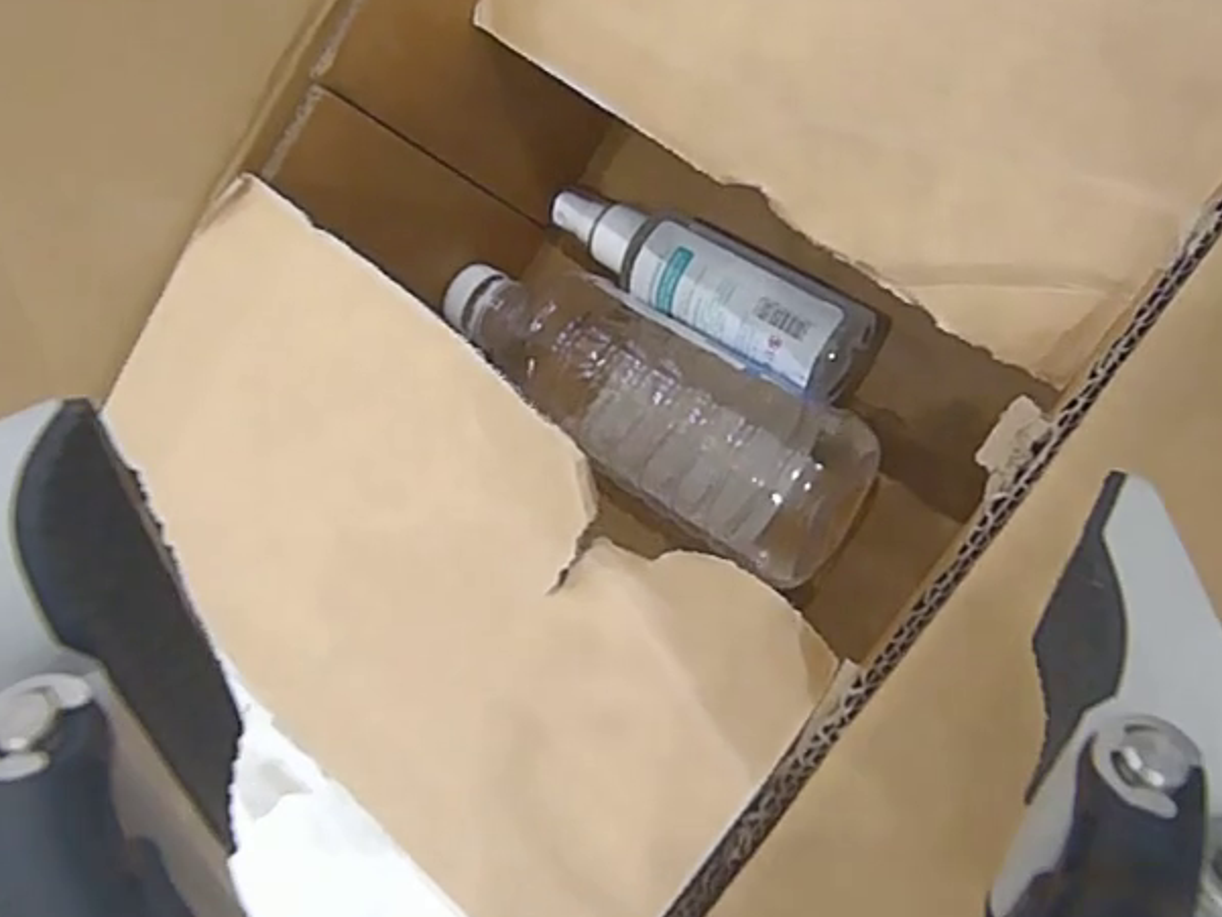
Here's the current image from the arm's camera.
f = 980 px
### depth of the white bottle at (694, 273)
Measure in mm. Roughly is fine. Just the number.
367

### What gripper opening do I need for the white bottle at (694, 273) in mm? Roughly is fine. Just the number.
38

